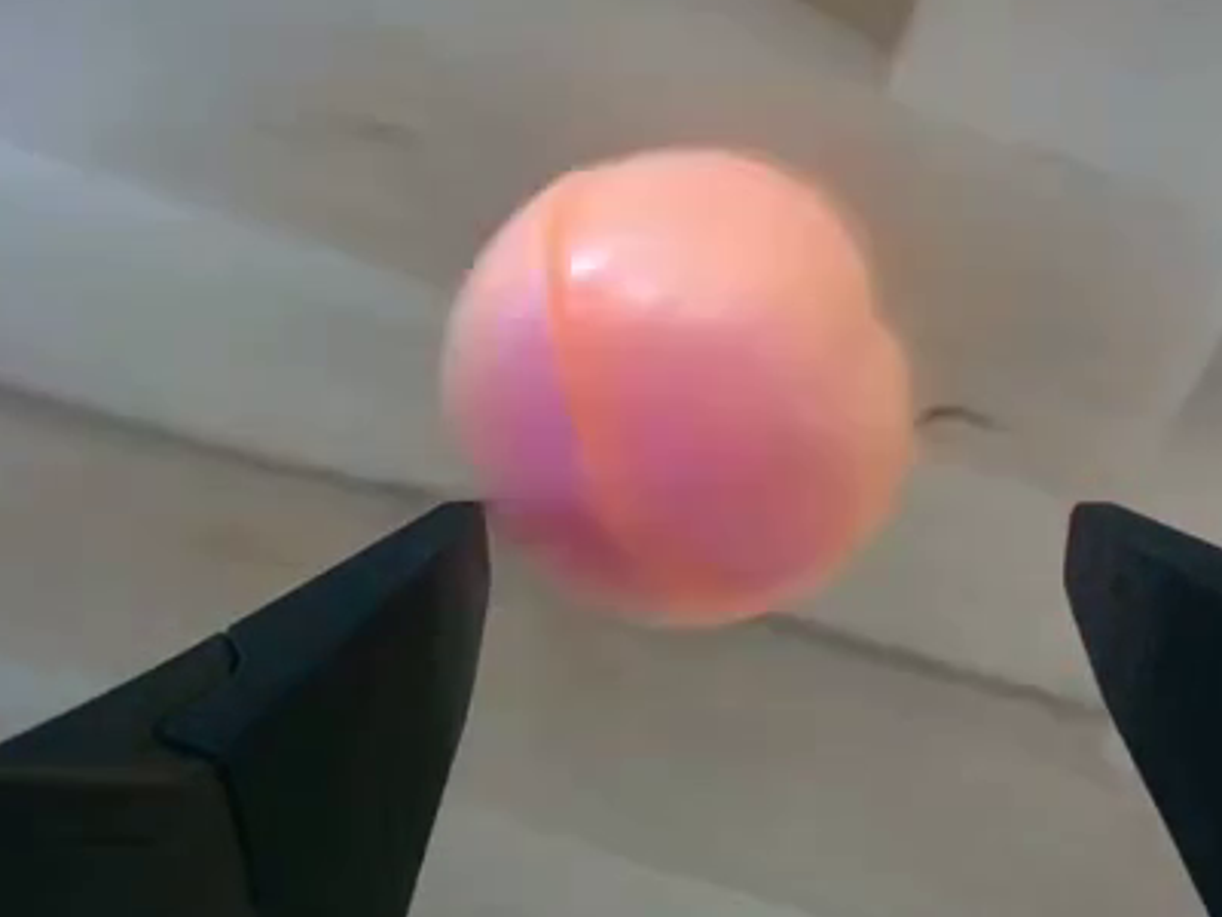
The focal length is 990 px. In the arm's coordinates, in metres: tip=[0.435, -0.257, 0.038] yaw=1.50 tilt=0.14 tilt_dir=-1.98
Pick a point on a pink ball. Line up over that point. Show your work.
Pink ball: pixel (679, 414)
Where the gripper would land: (819, 462)
Offset right in the picture ≈ -0.018 m
Offset up in the picture ≈ 0.008 m
Picture right, in the arm's axes = (cos(yaw), sin(yaw)) = (cos(1.50), sin(1.50)) = (0.071, 0.997)
Picture up, in the arm's axes = (-sin(yaw), cos(yaw)) = (-0.997, 0.071)
Move = offset right × picture right + offset up × picture up = -0.018 × (0.071, 0.997) + 0.008 × (-0.997, 0.071) = (-0.009, -0.017) m
New position = tip + move = (0.435, -0.257) + (-0.009, -0.017) = (0.426, -0.274) m
Length of the move = √((-0.009)² + (-0.017)²) = 0.019 m
Lined up before moving (within 0.02 m)? 0.019 < 0.02, so yes
